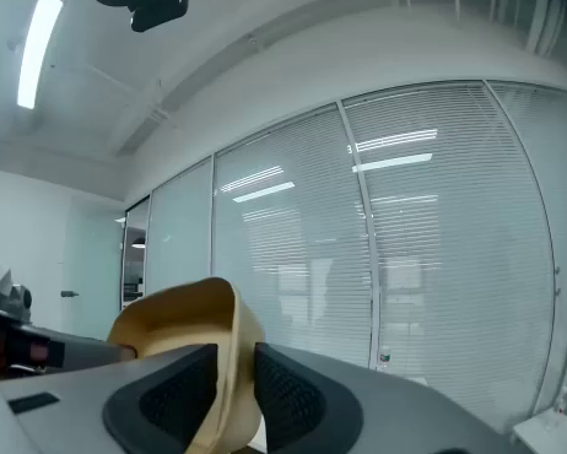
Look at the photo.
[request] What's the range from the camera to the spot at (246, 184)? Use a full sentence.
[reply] From the lens, the spot at (246, 184) is about 1.35 meters away.
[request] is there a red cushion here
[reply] No
